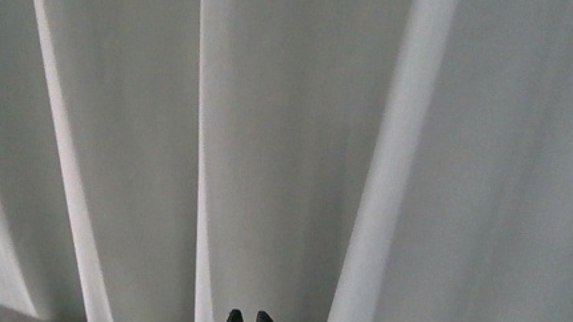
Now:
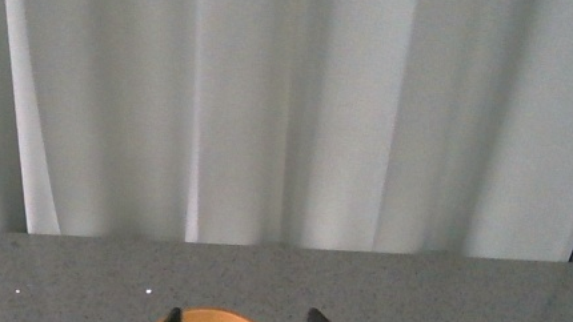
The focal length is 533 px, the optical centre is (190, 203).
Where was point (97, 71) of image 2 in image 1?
[477, 274]
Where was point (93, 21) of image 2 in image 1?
[495, 215]
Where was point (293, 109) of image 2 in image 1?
out of view
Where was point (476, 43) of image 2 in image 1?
out of view
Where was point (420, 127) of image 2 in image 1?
out of view
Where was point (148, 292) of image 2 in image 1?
out of view
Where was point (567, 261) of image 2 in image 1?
out of view
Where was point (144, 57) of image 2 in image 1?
[560, 269]
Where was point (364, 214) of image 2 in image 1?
out of view
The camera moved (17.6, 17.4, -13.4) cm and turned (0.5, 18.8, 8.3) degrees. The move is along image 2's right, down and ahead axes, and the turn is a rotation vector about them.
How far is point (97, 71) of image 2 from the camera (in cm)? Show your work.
In image 1: (477, 274)
Lens distortion: small
Without the rotation = (477, 274) rotated by (-0.5, -18.8, -8.3) degrees = (286, 245)
Parallax in x = 286 − 97 = 189 px
Pixels from centre = 286 − 190 = 96 px
Depth = (focal length × move right − pixels from centre × move ahead) / parallax = (533 × 17.6 − 96 × (-13.4)) / 189 = (9380.8 − (-1286.4)) / 189 = 10667.2 / 189 = 56.4 cm
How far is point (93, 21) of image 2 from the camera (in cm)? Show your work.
In image 1: (495, 215)
Lens distortion: small
Without the rotation = (495, 215) rotated by (-0.5, -18.8, -8.3) degrees = (293, 191)
Parallax in x = 293 − 93 = 200 px
Pixels from centre = 293 − 190 = 103 px
Depth = (focal length × move right − pixels from centre × move ahead) / parallax = (533 × 17.6 − 103 × (-13.4)) / 200 = (9380.8 − (-1380.2)) / 200 = 10761 / 200 = 53.8 cm
